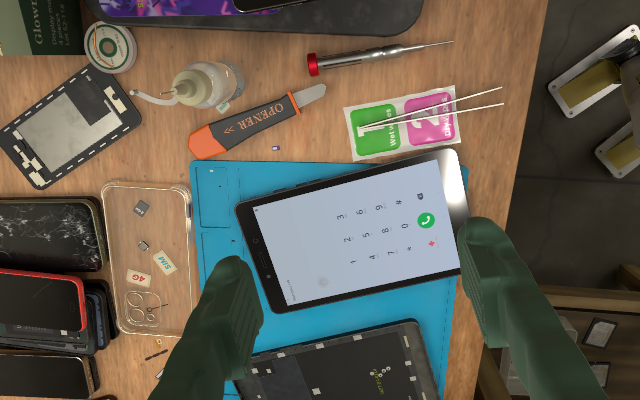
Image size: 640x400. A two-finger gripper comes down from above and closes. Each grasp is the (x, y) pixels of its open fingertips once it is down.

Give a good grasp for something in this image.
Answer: [[424, 92], [430, 132]]

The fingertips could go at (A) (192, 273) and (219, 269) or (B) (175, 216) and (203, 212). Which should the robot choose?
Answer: B

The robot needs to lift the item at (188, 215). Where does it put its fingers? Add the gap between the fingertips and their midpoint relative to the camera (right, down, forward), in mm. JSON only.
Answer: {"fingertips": [[175, 229], [205, 223]], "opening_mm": 32, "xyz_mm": [-126, 26, 427]}

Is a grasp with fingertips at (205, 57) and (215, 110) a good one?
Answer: No

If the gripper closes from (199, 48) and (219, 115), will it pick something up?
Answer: No

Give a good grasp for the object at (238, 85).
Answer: [[185, 60], [197, 113]]

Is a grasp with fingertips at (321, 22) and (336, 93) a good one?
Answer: Yes

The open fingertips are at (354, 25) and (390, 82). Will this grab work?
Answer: Yes

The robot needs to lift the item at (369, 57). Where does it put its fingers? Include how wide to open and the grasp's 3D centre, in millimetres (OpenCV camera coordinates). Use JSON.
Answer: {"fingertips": [[376, 32], [382, 75]], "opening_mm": 35, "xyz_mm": [49, -121, 366]}

